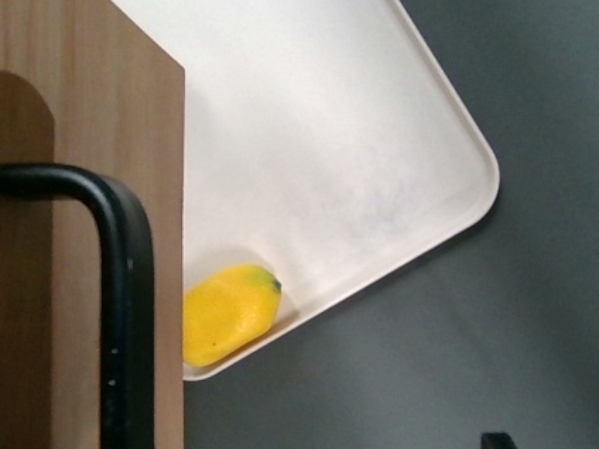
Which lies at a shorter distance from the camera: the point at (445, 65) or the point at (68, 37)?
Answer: Looking at the point at (445, 65) and the point at (68, 37), the camera sits closer to the point at (68, 37).
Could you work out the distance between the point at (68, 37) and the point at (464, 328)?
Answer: The distance separating the point at (68, 37) and the point at (464, 328) is roughly 0.280 metres.
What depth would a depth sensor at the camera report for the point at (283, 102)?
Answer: The depth of the point at (283, 102) is 0.385 metres.
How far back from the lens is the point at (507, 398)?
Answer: The point at (507, 398) sits 0.336 metres from the camera.
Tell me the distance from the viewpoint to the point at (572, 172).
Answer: The distance from the camera to the point at (572, 172) is 0.335 metres.
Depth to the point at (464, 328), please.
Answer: The point at (464, 328) has a depth from the camera of 0.346 metres.
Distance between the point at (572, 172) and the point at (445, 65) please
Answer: The actual distance between the point at (572, 172) and the point at (445, 65) is close to 0.109 metres.
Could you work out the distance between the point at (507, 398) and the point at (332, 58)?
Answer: Straight-line distance, the point at (507, 398) to the point at (332, 58): 0.256 metres.
